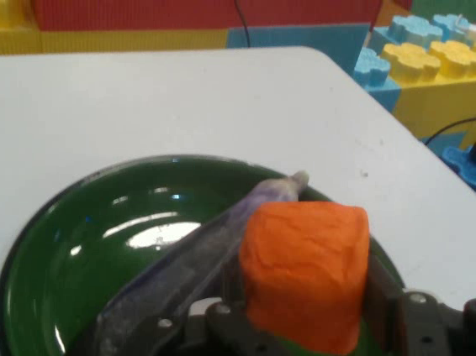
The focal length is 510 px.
Prompt: Which way, right or left, should the view swing so the shot moves off the orange toy and onto the purple eggplant?
Response: Left

Prompt: If this photo were rotated 90 degrees counterclockwise, would the purple eggplant be above or below the orange toy?
Response: Below

Prompt: Suppose a depth-based mist overlay is applied to the picture. Which of the orange toy or the purple eggplant would be hidden more by the mist?
Response: The purple eggplant

Prompt: Which way, right or left, should the green plate at pixel (x=30, y=277) be pushed, as seen from the camera, to bring it to the middle of the picture?
Response: Right

Prompt: If the lens is focused on the orange toy, should I tell the photographer to turn the focus nearer or farther to sharpen the purple eggplant?
Response: Farther

